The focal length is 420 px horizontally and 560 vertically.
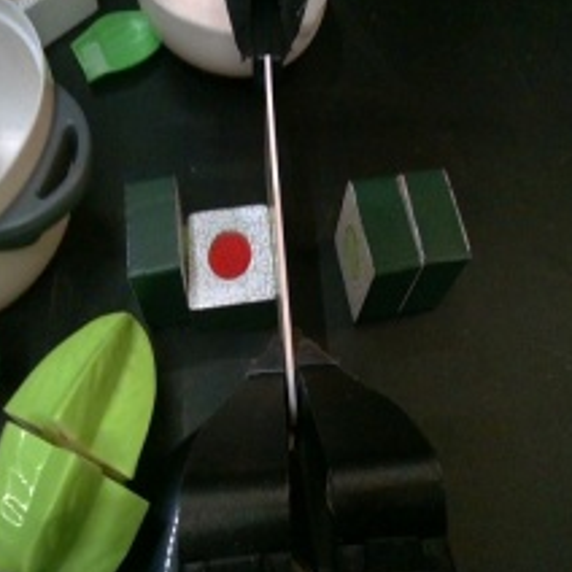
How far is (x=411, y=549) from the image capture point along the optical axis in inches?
2.81

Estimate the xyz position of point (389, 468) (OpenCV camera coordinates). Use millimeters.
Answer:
(18, 24, 74)

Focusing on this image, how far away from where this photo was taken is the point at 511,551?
0.172m

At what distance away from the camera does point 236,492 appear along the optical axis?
76mm

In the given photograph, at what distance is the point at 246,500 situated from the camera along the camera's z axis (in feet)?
0.246

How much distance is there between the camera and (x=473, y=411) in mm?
193

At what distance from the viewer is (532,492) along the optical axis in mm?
182

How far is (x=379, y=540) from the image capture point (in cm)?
7.2

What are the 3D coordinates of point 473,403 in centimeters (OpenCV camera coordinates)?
(8.6, 4.1, 19.5)

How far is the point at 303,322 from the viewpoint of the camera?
0.203 metres

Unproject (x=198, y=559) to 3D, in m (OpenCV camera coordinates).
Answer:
(-0.016, 0.036, 0.073)

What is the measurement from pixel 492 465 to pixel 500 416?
0.060 feet

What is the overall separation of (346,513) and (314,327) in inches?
5.18

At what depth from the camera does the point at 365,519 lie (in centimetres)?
7.2
